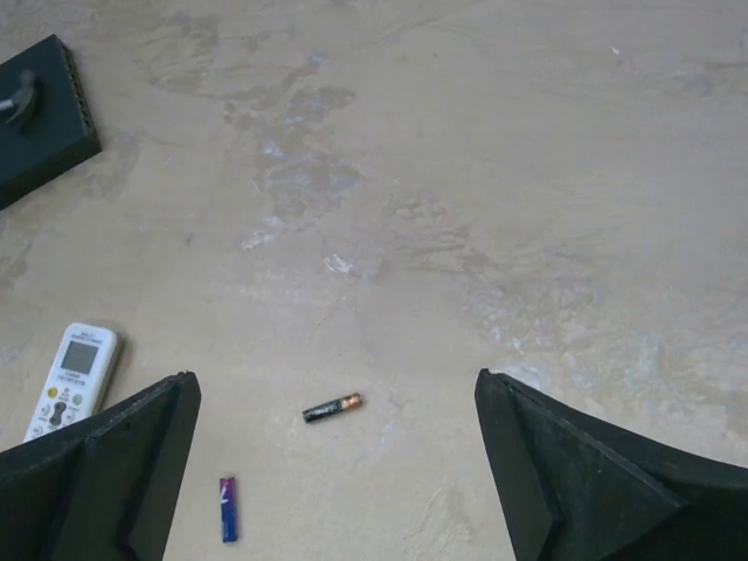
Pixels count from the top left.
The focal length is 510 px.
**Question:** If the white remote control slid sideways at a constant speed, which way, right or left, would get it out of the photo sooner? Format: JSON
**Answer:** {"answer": "left"}

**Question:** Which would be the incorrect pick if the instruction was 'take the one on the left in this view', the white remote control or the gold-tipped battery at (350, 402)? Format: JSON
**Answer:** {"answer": "the gold-tipped battery"}

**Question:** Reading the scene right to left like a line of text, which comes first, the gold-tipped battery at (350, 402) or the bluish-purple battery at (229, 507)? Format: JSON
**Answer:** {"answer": "the gold-tipped battery"}

